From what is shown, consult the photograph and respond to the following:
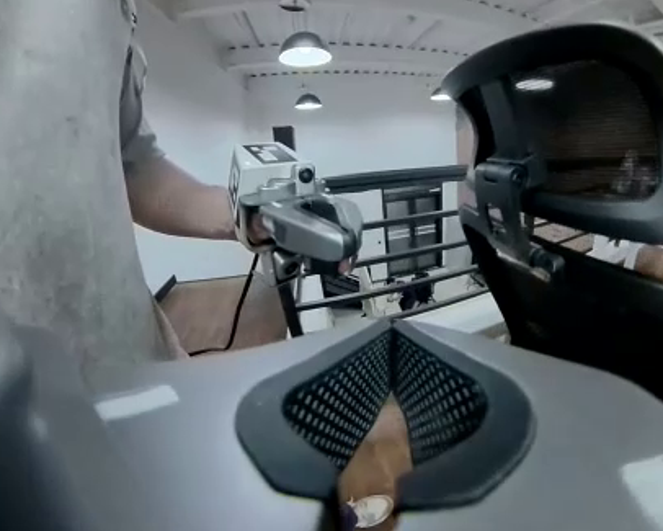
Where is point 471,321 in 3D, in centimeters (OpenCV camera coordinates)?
(83.8, 38.2, 139.1)

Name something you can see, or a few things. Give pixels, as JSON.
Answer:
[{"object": "chair", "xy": [598, 159]}]

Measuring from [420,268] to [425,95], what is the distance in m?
5.300

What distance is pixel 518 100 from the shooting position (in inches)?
5.97

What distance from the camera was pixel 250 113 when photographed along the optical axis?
5.197 metres

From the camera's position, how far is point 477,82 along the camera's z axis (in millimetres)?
175

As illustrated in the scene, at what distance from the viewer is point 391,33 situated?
2754 millimetres

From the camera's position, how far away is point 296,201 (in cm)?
26.8

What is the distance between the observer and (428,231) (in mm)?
7510

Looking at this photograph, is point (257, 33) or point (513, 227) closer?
point (513, 227)

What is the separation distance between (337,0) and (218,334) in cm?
321.1

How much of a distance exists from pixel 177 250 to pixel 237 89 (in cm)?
369.8

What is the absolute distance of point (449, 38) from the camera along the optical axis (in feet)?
8.787

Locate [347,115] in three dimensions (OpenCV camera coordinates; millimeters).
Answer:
(244, -3651, 5350)

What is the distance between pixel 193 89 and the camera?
263.6cm

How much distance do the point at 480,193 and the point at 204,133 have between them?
13.324 feet

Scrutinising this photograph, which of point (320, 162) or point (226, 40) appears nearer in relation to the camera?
point (226, 40)

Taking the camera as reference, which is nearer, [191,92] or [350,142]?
[191,92]
